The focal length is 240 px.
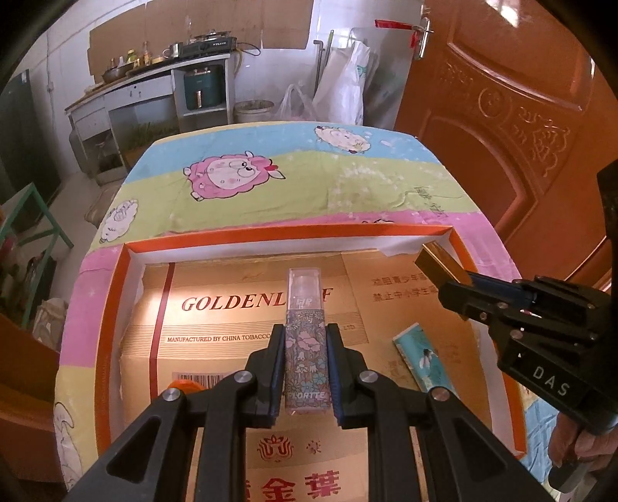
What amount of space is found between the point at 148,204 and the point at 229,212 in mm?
111

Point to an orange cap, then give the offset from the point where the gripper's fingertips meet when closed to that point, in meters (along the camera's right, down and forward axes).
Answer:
(185, 385), offset (-0.063, 0.026, -0.028)

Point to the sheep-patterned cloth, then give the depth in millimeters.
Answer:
(294,193), 251 millimeters

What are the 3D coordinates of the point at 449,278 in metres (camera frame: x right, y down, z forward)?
(0.094, 0.006, 0.135)

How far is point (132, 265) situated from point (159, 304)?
1.75 inches

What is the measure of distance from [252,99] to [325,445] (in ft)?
6.453

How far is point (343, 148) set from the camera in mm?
327

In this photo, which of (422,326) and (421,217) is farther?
(421,217)

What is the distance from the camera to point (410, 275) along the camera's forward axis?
0.639ft

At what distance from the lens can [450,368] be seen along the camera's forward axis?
148mm

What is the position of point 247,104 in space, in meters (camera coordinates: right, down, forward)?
(-0.437, -1.211, 1.383)

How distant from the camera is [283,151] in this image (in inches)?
12.04

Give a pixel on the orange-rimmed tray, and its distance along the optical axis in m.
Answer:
(286,233), 0.179 m

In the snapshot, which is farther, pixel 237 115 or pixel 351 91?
pixel 237 115

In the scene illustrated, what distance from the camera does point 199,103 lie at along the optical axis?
1.103m

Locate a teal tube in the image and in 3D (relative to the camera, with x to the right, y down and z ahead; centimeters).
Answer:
[423,361], at (8.0, 6.3, 13.9)

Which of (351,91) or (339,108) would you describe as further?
(339,108)

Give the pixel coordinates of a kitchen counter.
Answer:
(155, 73)

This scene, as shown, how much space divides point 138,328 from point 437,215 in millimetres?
333

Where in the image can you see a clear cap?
[304,287]

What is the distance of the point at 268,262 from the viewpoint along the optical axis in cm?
19.0

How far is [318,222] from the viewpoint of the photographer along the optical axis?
0.227 metres

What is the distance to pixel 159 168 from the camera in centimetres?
27.7
